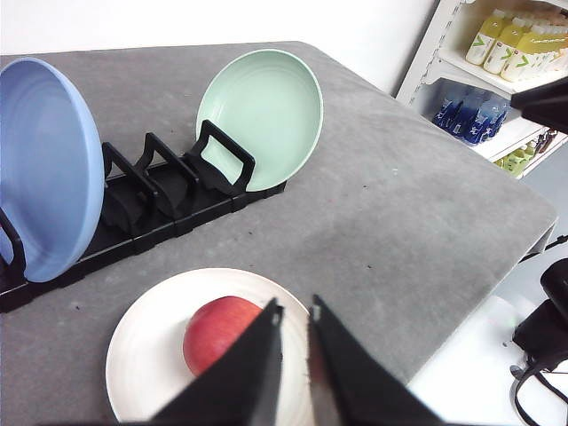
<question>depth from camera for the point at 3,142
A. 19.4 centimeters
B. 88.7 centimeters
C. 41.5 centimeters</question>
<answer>C</answer>
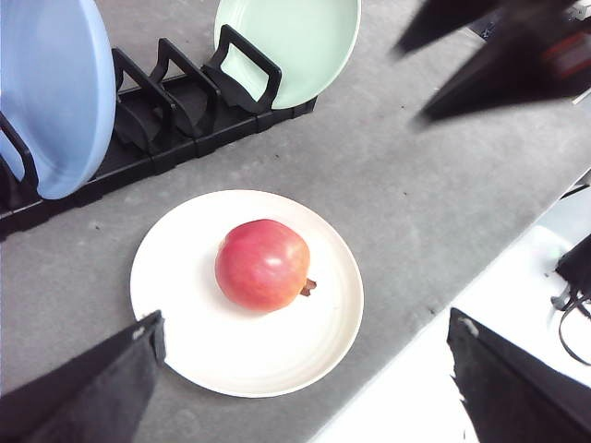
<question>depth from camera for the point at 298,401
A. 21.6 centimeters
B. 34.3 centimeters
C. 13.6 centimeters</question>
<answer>B</answer>
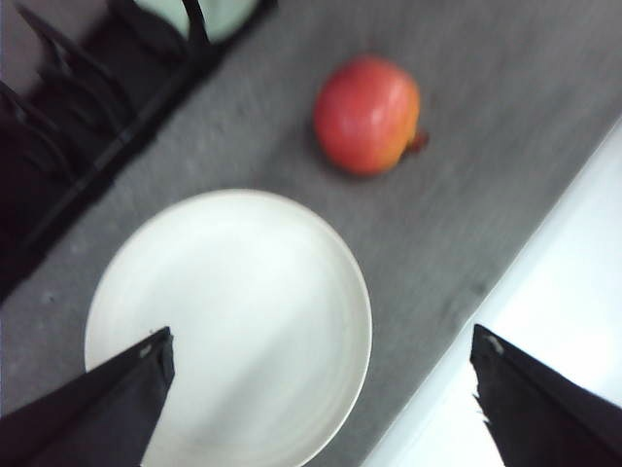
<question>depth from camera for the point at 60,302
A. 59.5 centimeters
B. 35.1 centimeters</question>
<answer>B</answer>
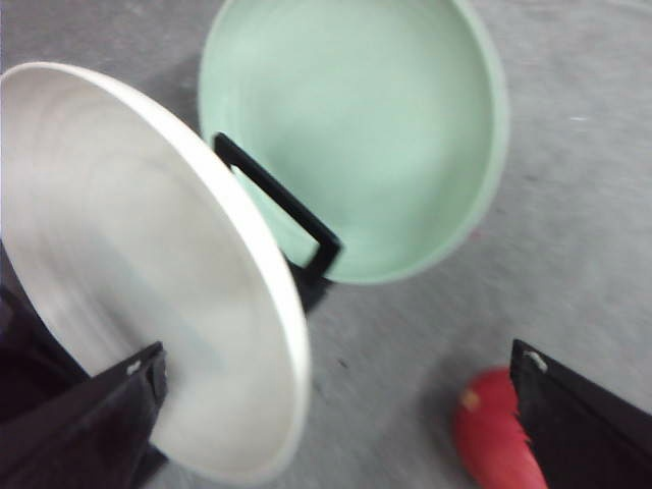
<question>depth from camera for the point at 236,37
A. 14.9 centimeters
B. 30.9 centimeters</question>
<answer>B</answer>
